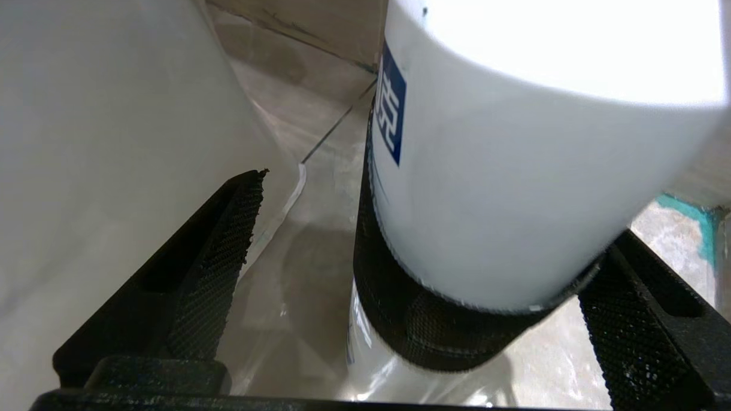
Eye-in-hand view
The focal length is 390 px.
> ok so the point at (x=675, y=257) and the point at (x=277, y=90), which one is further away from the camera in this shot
point at (x=277, y=90)
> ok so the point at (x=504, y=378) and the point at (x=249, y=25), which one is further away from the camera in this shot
point at (x=249, y=25)
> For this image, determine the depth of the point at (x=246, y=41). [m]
0.463
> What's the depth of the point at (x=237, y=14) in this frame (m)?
0.488
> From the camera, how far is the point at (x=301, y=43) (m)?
0.461
